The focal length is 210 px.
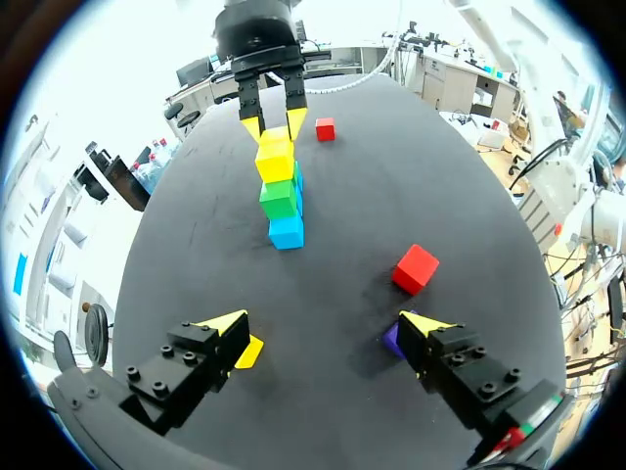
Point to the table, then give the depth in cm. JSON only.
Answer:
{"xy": [342, 196], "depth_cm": 25.5}

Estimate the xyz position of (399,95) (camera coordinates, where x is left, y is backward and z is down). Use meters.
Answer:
(-0.210, -0.431, -0.392)

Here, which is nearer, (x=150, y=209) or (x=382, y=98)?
(x=150, y=209)

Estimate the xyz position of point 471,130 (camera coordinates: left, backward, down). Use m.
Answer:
(-1.361, -1.308, -0.989)

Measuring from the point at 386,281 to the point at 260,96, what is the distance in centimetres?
67.7

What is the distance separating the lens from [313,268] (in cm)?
20.9

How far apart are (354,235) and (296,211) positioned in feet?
0.220

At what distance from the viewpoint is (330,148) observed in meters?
0.314

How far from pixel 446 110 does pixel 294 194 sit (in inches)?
81.30

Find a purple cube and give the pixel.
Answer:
(393,339)

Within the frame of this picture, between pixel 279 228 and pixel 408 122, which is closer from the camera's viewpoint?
pixel 279 228

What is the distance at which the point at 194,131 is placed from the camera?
48.9cm

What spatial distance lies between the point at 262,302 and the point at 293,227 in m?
0.082

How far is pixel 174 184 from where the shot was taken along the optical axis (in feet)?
1.112

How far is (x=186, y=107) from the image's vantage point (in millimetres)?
2105

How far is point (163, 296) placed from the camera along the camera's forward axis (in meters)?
0.209

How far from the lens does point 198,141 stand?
0.432m

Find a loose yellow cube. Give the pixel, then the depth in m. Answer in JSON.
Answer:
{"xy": [251, 353], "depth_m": 0.159}

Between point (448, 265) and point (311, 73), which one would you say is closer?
point (448, 265)

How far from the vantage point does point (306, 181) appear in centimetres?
27.7
